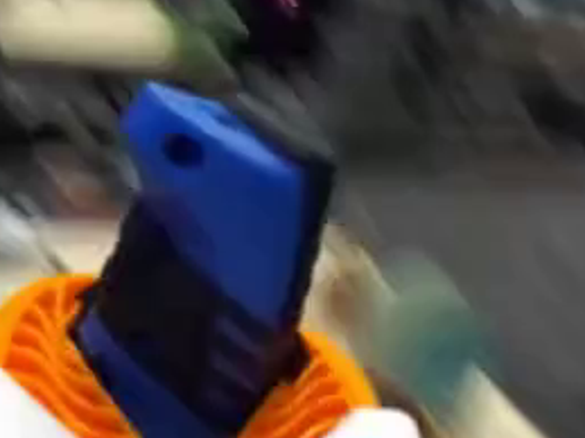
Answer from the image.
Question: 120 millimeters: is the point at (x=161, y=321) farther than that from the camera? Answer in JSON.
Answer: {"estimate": true}

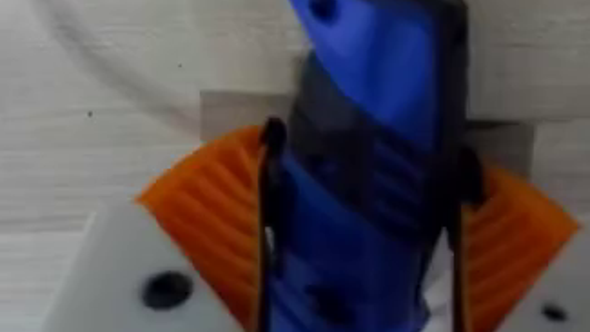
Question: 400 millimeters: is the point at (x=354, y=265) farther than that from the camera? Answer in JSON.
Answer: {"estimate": false}

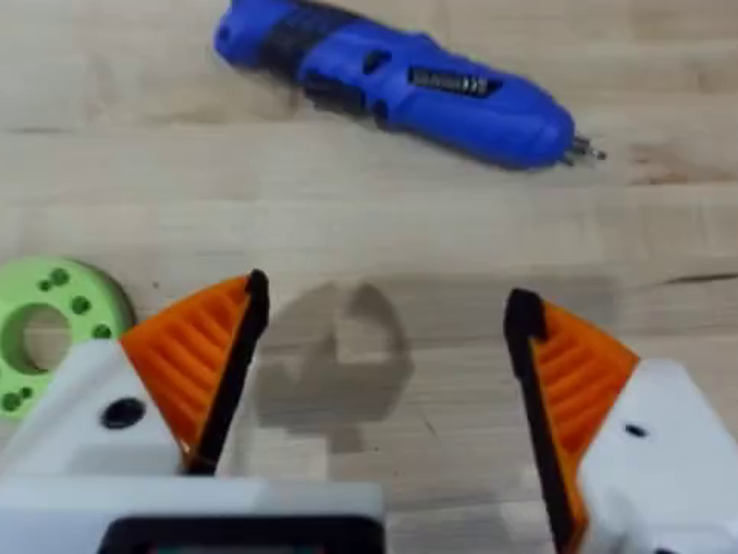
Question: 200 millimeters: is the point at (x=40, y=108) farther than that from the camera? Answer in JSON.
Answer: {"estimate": true}

